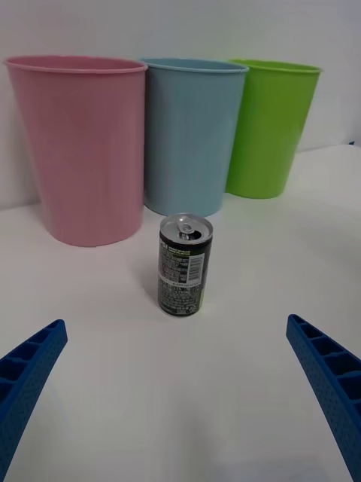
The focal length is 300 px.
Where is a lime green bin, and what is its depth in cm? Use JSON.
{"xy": [271, 127], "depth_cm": 50.0}
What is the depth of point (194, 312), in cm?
33.1
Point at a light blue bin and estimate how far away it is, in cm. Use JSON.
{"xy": [191, 133], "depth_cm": 41.9}
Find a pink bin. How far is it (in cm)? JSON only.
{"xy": [86, 147], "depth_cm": 34.6}
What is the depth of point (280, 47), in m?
0.600
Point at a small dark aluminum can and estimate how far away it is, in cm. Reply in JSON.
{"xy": [185, 263], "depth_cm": 28.3}
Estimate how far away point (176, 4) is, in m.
0.460
